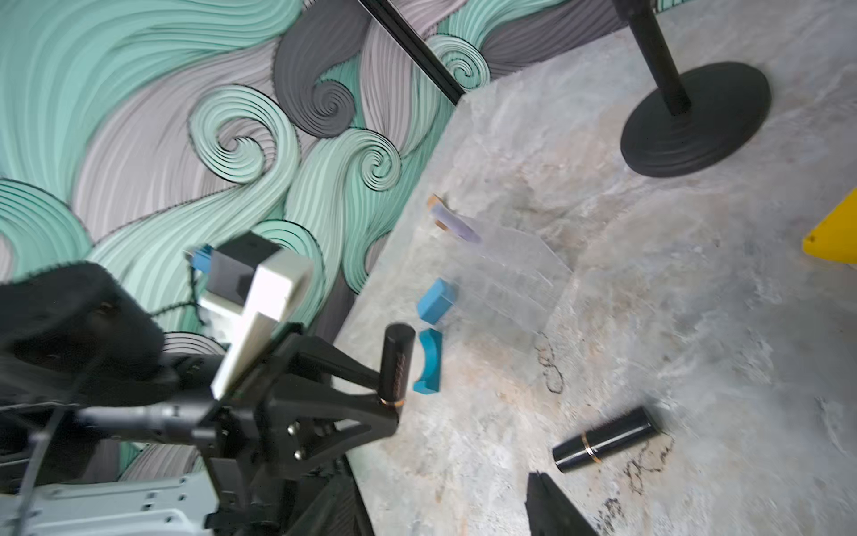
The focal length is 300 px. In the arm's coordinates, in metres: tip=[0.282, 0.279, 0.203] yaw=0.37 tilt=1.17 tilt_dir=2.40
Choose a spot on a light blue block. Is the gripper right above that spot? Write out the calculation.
Light blue block: pixel (438, 298)
Going straight down, the gripper lands at: (635, 443)
Error right in the picture ≈ -0.187 m
Error up in the picture ≈ 0.156 m
Picture right, in the arm's axes = (cos(yaw), sin(yaw)) = (cos(0.37), sin(0.37)) = (0.932, 0.362)
Picture up, in the arm's axes = (-sin(yaw), cos(yaw)) = (-0.362, 0.932)
Move = error right * picture right + error up * picture up = -0.187 * (0.932, 0.362) + 0.156 * (-0.362, 0.932) = (-0.231, 0.078) m
Goal = tip + move = (0.282, 0.279) + (-0.231, 0.078) = (0.051, 0.357) m
Distance to move = sqrt((-0.231)^2 + 0.078^2) = 0.244 m
Lined up (within 0.02 m)? 0.244 >= 0.02, so no
